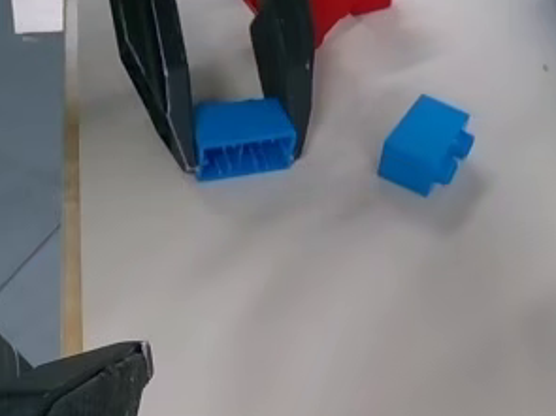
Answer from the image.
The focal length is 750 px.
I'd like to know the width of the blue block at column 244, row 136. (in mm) I'd estimate 23 millimetres.
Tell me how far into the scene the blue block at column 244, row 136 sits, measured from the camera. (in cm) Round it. Its depth is about 23 centimetres.
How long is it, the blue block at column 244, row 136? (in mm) 32 millimetres, roughly.
